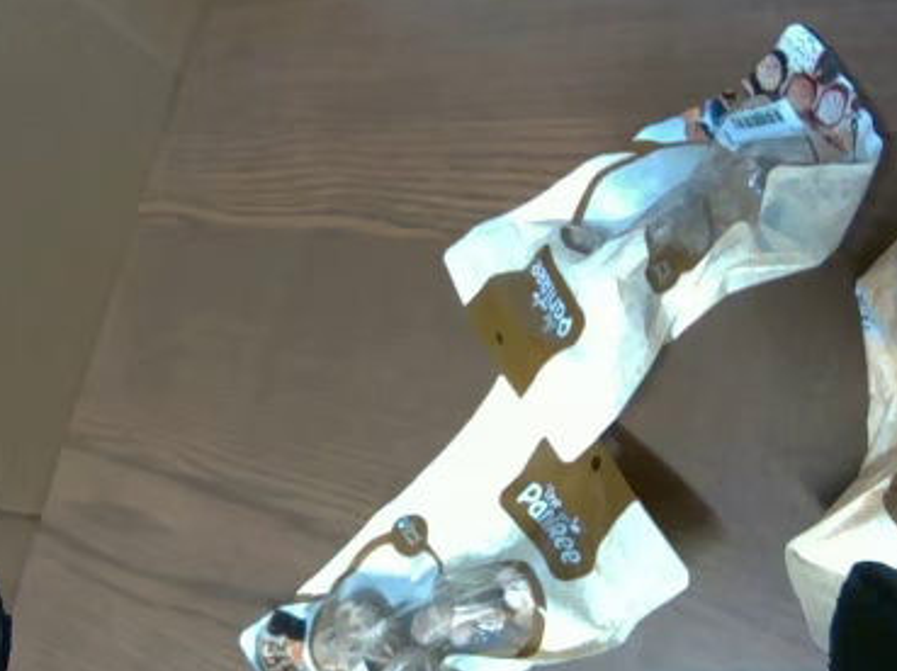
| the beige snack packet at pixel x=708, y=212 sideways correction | Right 6.4 inches |
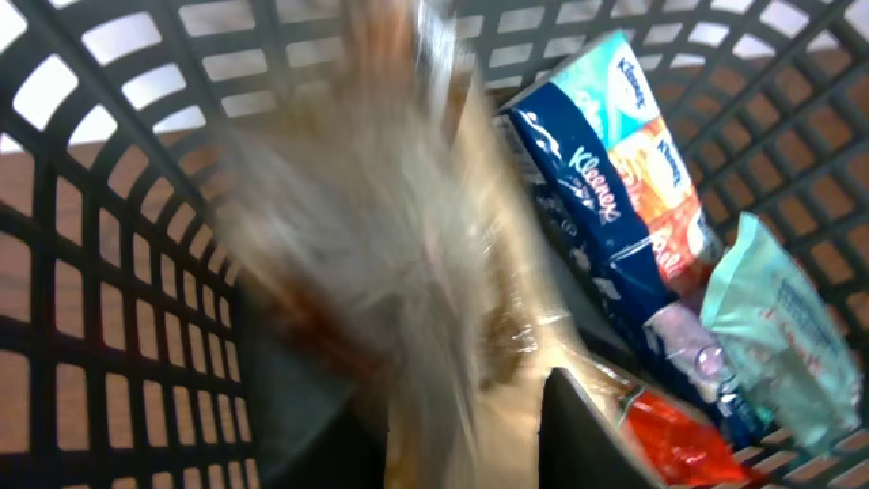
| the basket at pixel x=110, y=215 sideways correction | Left 5.3 inches |
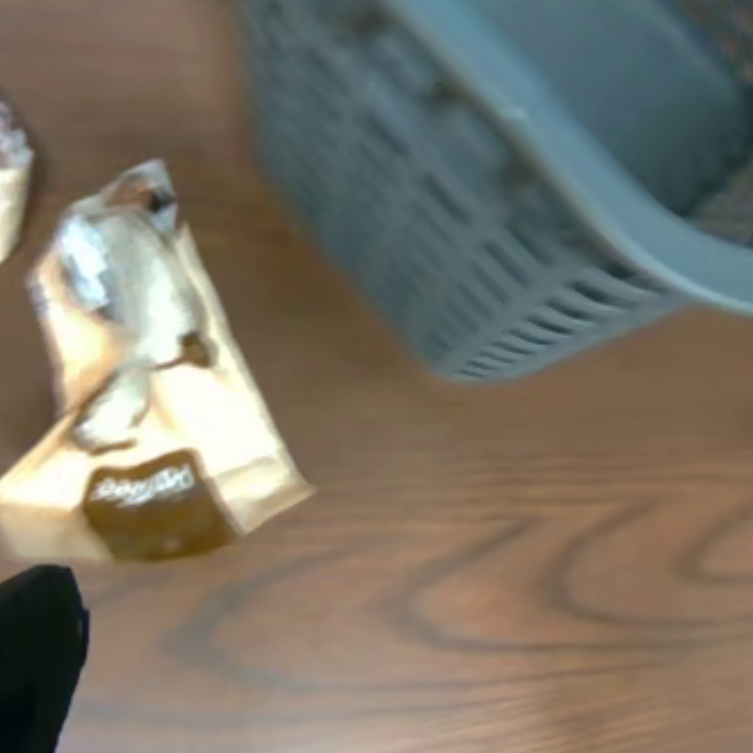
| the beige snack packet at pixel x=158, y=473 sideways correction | Left 5.6 inches |
